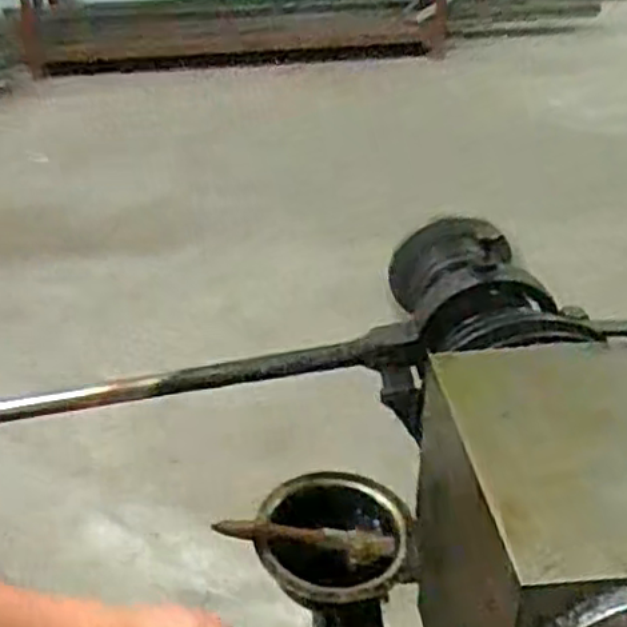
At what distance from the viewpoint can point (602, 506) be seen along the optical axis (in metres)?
0.436

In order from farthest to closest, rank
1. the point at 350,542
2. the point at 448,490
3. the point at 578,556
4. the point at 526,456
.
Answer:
the point at 350,542
the point at 448,490
the point at 526,456
the point at 578,556

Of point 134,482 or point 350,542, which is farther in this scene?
point 134,482

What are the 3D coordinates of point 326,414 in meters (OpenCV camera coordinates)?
(0.026, 0.216, 1.835)

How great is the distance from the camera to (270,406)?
1.879 m

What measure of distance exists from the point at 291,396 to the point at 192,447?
10.13 inches

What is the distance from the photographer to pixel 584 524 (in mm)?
422

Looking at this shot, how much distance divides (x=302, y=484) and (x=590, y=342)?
0.328 m

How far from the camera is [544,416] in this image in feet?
1.630

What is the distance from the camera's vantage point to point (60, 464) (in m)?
1.913

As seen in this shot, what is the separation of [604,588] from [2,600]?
13.23 inches

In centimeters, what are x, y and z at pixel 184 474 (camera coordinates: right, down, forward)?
(-28.9, 36.1, 190.9)

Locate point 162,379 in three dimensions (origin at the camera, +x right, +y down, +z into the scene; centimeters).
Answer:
(-11.7, 5.1, 65.5)

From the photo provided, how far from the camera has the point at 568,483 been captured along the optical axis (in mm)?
452

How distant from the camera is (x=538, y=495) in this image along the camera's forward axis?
0.437m

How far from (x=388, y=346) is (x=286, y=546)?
205 millimetres

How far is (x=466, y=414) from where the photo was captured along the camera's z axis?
485 mm

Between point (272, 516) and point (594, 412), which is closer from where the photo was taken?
point (594, 412)

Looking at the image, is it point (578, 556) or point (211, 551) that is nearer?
point (578, 556)

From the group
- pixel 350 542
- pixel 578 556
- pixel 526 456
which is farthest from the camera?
pixel 350 542

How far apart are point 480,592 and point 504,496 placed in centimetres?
11.1

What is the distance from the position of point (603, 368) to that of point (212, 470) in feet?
4.817

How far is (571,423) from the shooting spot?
493mm
